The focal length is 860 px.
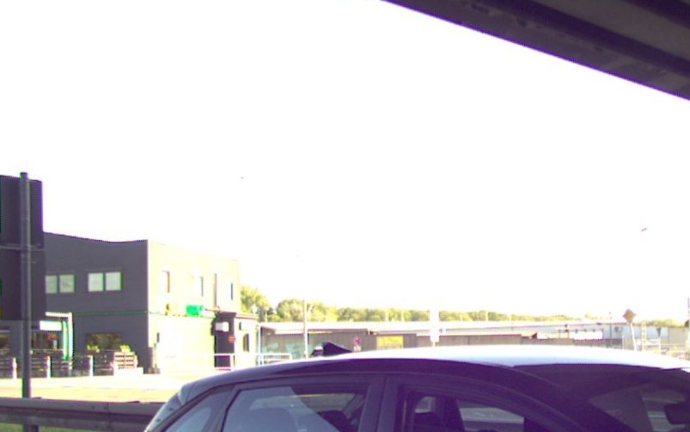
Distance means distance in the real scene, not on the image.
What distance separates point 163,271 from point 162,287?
0.96 meters

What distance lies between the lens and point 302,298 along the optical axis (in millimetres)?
78453

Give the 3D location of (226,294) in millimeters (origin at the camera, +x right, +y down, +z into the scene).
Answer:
(-7811, 5236, 57798)

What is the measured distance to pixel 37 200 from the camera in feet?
38.7

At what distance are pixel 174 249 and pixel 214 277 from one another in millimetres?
5085

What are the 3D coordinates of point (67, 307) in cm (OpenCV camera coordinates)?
(-1581, 531, 5052)

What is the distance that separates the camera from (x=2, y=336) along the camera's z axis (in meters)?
53.9

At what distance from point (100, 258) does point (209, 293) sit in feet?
23.9

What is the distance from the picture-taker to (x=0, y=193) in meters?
11.5

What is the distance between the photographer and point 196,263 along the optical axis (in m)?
53.3

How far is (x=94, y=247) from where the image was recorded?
165 ft

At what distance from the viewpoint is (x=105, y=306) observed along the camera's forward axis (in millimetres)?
49486

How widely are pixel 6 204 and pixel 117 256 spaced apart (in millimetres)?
39202

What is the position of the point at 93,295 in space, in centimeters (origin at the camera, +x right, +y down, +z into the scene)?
(-1425, 459, 5011)

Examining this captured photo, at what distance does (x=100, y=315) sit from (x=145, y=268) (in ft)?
12.6

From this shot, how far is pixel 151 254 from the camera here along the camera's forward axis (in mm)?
49459

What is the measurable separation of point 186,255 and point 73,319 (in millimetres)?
7275

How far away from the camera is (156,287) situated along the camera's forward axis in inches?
1950
